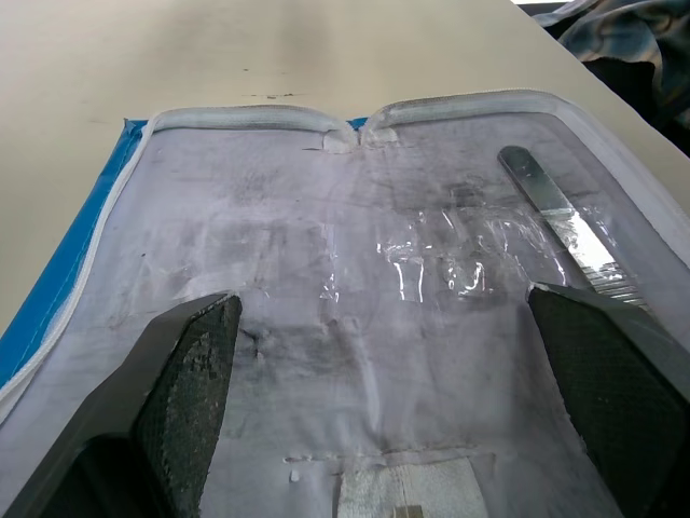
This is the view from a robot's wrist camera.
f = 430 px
I need to know which of the instrument at (562, 217) and pixel (498, 161) is farther from the camera. Pixel (498, 161) lies farther out.
How far into the scene is pixel (418, 267), counting from the camera? Approximately 4.5 inches.
does pixel (327, 194) exceed 3 inches in distance from the camera
Reply YES or NO. YES
What's the depth to pixel (277, 125)? Approximately 6.4 inches.
How far does pixel (320, 334) lie from the point of view of this shot? I'd estimate 4.0 inches.
